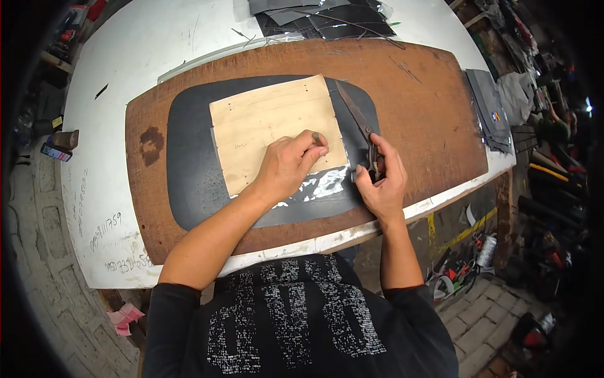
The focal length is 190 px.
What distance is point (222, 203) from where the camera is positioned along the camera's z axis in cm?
32.4

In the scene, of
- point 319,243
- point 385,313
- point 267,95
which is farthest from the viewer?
point 319,243

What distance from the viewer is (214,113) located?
300 millimetres

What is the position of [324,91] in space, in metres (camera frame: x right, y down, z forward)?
(0.034, -0.181, 0.311)

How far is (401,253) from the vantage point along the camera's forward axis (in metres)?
0.32

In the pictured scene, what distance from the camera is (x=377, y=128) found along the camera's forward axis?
34.3 centimetres

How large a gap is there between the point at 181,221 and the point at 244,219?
0.15 metres

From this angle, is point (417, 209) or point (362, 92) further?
point (417, 209)

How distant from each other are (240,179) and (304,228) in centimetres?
14.2

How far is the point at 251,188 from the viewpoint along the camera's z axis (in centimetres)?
28.6

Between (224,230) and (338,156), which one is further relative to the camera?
(338,156)

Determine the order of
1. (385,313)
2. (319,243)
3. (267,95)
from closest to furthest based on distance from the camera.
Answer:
(385,313) → (267,95) → (319,243)

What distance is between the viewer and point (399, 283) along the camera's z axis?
0.32 meters

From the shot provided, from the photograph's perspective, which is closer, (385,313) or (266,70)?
(385,313)

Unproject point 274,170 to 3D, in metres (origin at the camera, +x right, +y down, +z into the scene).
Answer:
(-0.041, -0.030, 0.263)

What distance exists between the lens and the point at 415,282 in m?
0.31

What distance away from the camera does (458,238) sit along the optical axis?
1.27 m

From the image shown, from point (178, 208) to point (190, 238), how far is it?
9.4 cm

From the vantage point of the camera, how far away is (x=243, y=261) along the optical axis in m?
0.35

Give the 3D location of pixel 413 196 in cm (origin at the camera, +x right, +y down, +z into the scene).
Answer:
(22.7, 0.9, 36.1)

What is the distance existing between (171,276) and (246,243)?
0.15 metres

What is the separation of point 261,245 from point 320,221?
0.12 metres

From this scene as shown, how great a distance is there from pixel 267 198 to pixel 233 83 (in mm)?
231
